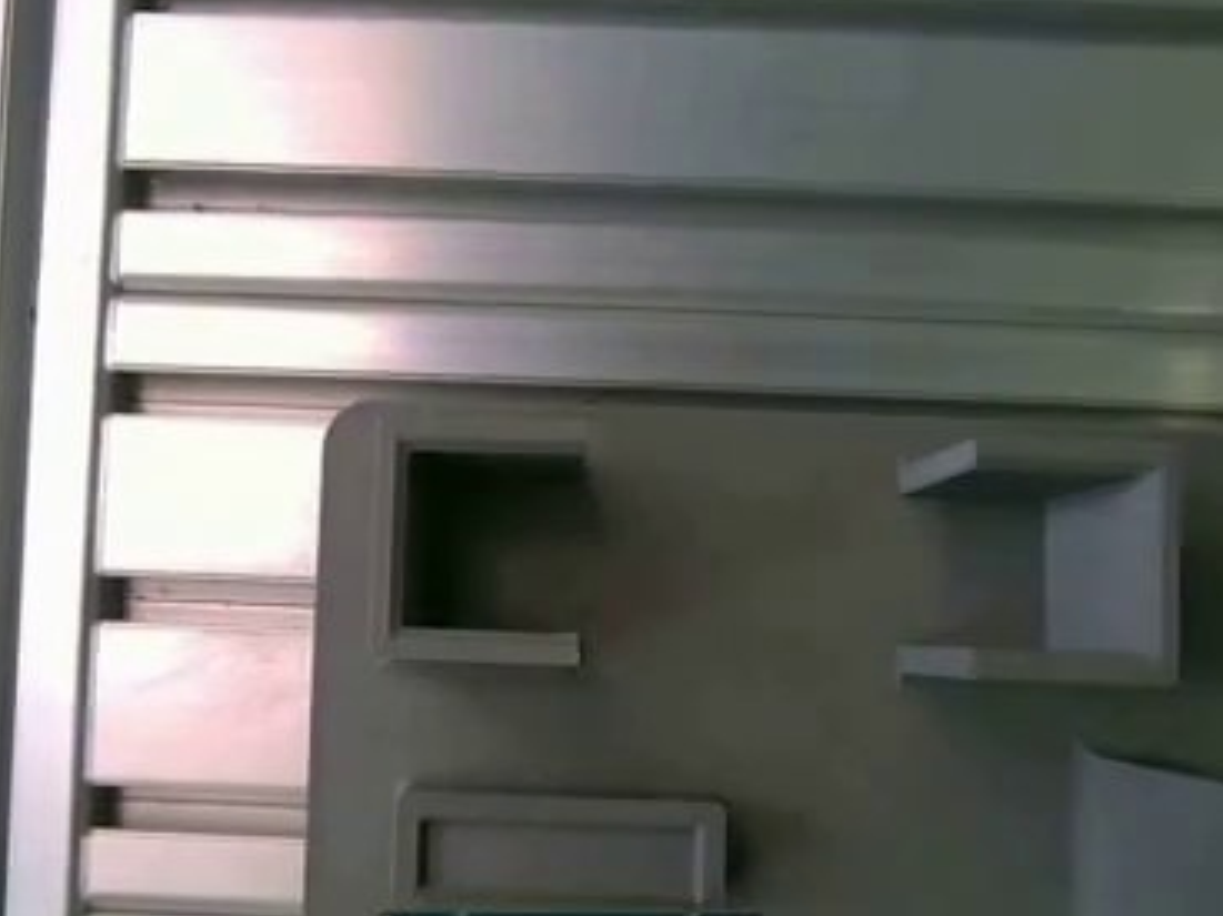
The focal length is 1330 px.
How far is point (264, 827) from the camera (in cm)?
25.3
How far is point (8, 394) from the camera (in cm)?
25.7
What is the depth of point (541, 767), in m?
0.243
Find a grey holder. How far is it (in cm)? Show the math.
Location: (1084, 614)
Endpoints: (1038, 441), (1038, 681)
Size in pixels = 681 - 441 = 240 px
True size ≈ 3.8 cm
Distance from the camera = focal length · true size / size in pixels = 1330 · 3.8 / 240 = 21.1 cm
